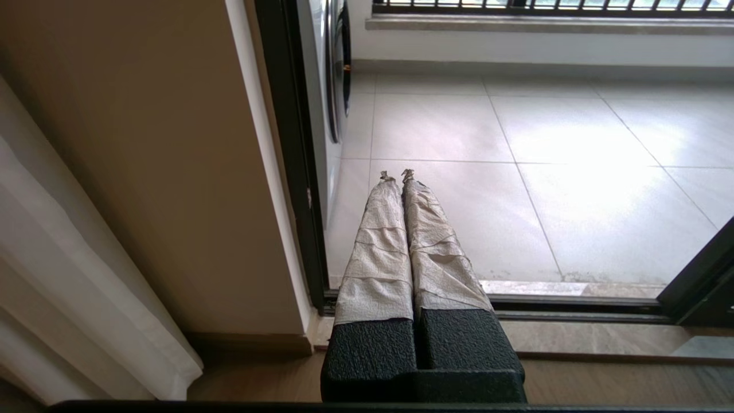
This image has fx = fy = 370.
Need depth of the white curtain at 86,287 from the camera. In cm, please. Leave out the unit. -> 87.4
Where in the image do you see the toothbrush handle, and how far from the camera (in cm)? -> No toothbrush handle visible
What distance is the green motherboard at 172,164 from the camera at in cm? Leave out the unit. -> Can't see any green motherboard
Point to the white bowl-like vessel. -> White bowl-like vessel not found
